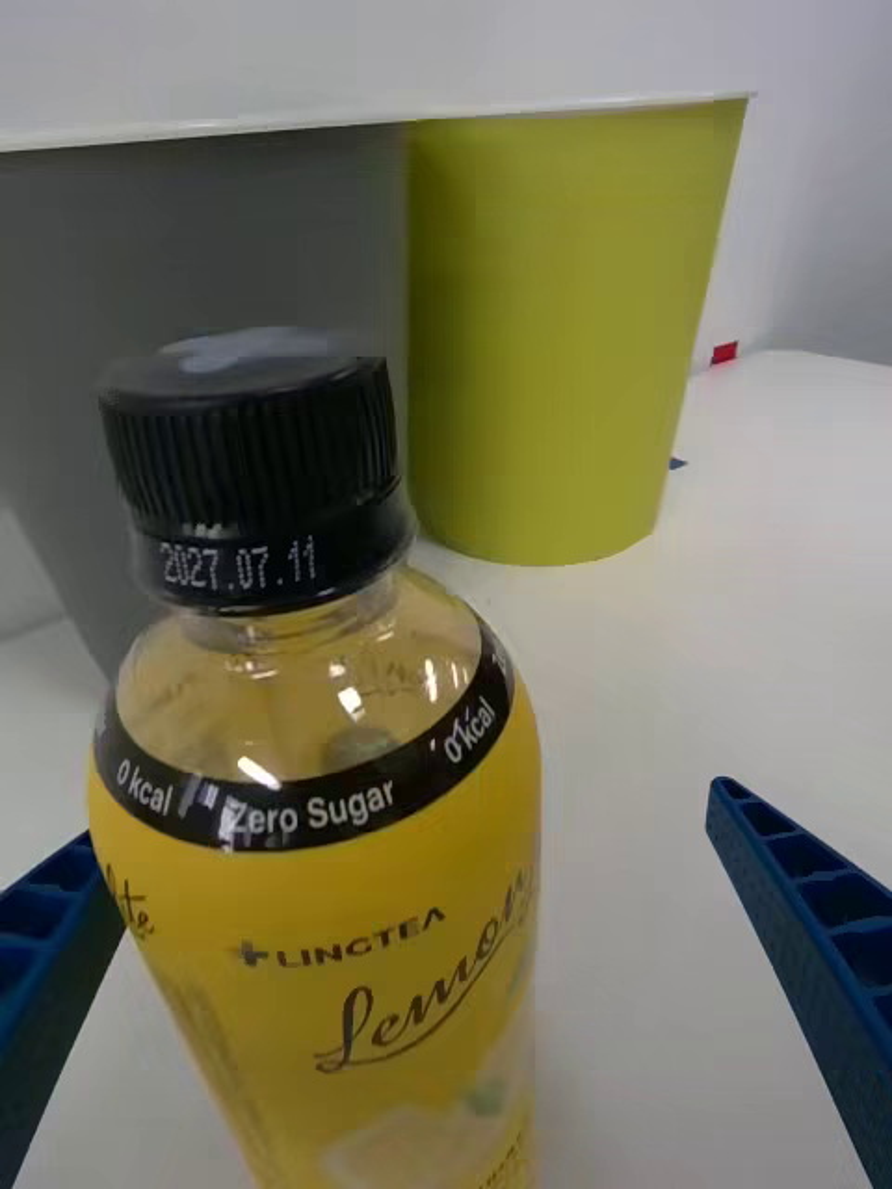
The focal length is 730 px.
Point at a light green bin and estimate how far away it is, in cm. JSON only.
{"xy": [567, 316], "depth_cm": 34.0}
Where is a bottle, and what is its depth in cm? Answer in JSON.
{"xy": [316, 875], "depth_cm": 7.7}
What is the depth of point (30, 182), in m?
0.187
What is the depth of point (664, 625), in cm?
37.7
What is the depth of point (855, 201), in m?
0.722
